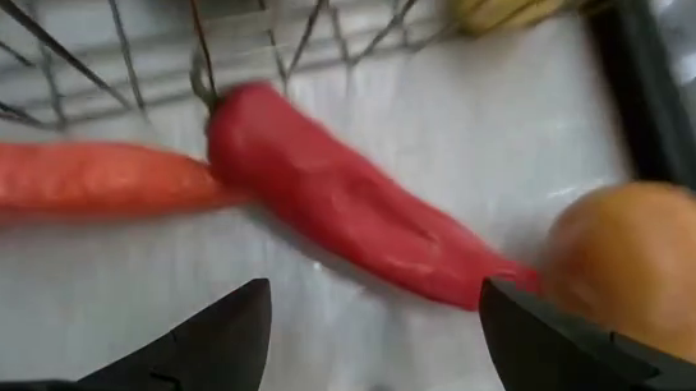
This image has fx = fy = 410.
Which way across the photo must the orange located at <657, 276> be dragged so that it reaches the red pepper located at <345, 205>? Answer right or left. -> left
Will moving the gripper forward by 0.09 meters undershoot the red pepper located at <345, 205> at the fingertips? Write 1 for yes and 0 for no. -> 0
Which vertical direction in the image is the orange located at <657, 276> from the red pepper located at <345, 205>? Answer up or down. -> down
